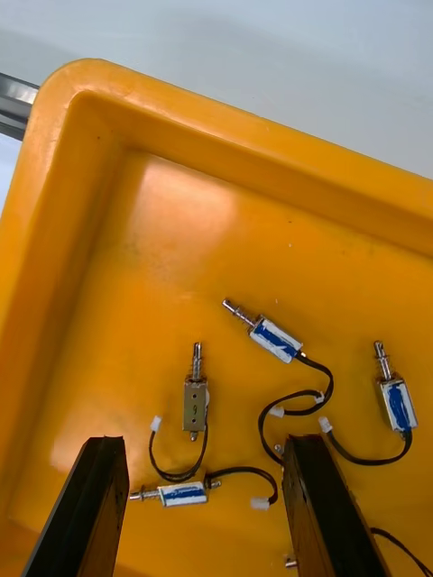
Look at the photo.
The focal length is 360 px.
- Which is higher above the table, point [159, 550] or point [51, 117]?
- Point [51, 117]
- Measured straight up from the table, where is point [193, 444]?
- Approximately 0.0 in
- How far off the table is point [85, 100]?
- Approximately 2.5 in
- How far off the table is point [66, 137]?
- Approximately 2.4 in
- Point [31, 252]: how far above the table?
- Approximately 2.4 in
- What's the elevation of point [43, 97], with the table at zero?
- Approximately 2.6 in
